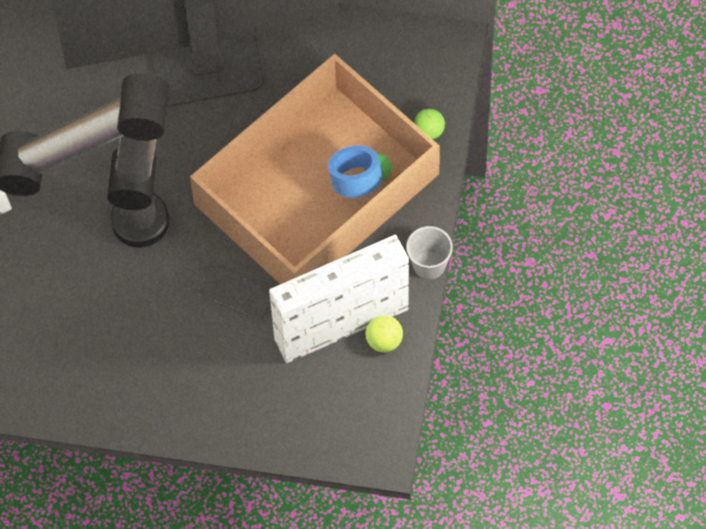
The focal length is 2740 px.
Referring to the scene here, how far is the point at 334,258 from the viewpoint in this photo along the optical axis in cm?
544.6

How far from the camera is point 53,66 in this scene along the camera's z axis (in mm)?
5692

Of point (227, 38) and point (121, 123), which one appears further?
point (227, 38)

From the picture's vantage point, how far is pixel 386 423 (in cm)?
532.6

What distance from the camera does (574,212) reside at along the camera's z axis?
20.642 feet

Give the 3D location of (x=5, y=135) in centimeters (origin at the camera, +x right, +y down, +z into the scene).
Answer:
(-66.6, -24.8, 525.9)

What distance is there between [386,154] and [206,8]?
48.2 centimetres

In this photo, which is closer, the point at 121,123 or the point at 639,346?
the point at 121,123

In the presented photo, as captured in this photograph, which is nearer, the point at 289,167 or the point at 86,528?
the point at 289,167

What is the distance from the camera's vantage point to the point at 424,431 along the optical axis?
6060 millimetres

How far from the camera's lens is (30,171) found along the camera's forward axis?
522.2 centimetres

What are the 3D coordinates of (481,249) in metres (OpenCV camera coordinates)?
(0.293, -0.035, 6.255)

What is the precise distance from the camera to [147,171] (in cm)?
528.3

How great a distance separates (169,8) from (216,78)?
9.90 inches

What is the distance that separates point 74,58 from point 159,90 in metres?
0.53

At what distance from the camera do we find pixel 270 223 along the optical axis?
18.106 feet

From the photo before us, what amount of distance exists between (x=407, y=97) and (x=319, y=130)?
19.8 cm
